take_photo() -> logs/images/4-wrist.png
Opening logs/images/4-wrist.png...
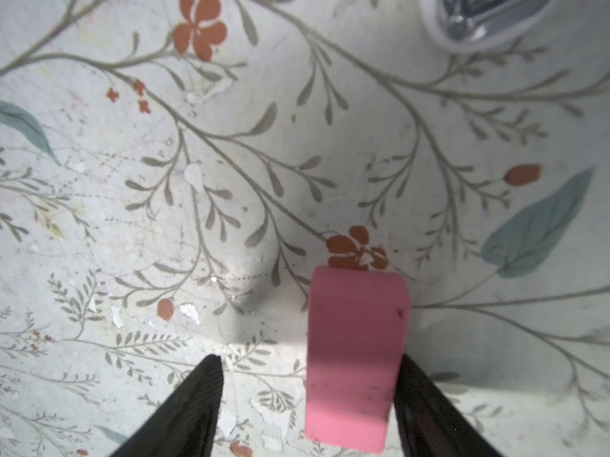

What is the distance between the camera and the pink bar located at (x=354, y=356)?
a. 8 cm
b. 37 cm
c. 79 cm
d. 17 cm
a
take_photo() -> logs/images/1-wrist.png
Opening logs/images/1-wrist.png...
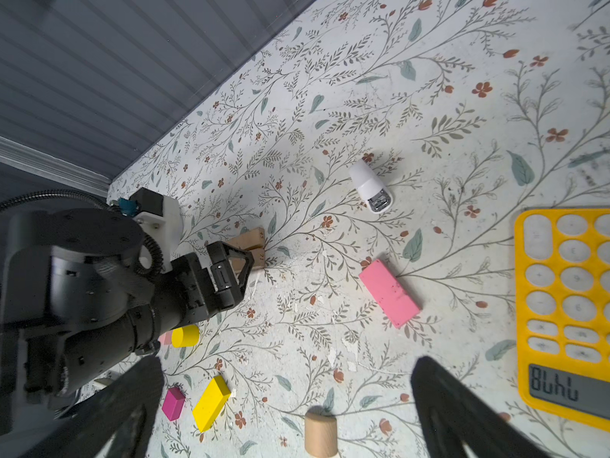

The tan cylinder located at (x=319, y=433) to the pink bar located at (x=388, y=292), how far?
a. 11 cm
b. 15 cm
b
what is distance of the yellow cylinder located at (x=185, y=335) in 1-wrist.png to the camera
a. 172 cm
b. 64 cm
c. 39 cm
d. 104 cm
c
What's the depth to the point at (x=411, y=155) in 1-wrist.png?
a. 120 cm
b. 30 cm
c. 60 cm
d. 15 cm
b
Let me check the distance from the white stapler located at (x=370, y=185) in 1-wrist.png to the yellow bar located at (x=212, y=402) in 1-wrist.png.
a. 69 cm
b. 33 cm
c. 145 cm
b
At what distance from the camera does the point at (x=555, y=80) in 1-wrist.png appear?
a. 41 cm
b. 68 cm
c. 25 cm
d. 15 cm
c
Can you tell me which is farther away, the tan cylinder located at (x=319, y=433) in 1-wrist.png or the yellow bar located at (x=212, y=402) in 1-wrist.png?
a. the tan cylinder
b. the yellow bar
b
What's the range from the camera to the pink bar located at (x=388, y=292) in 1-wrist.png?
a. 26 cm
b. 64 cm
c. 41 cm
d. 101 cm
a
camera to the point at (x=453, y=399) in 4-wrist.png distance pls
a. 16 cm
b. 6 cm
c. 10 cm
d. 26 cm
c
